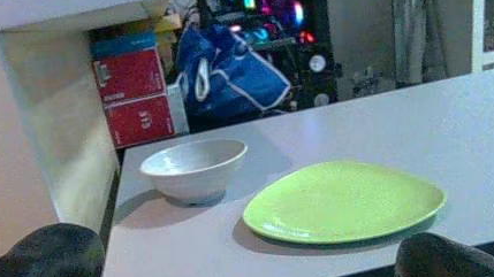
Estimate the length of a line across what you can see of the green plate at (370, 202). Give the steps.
Actual size ≈ 21.5 cm
Endpoints: (251, 202), (445, 202)
Size in pixels = 445 - 251 = 194 px
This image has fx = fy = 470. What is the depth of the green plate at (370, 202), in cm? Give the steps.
Distance from the camera = focal length × actual size / size in pixels = 470 × 21.5 / 194 = 52.1 cm
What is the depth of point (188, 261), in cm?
49.2
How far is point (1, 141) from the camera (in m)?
0.49
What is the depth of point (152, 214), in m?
0.64
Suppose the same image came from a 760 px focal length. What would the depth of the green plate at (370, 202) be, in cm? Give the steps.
Distance from the camera = focal length × actual size / size in pixels = 760 × 21.5 / 194 = 84.2 cm
